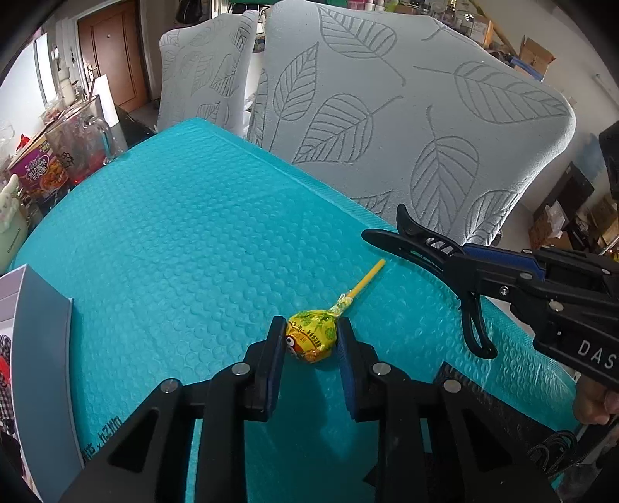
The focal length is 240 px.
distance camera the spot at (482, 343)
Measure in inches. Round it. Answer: 4 inches
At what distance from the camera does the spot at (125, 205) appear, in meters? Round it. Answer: 0.16 meters
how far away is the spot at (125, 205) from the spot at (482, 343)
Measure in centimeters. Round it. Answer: 29 centimeters
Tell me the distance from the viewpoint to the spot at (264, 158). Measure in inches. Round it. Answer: 8 inches
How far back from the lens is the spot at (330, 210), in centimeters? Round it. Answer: 17 centimeters
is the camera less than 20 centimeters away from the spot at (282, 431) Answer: yes
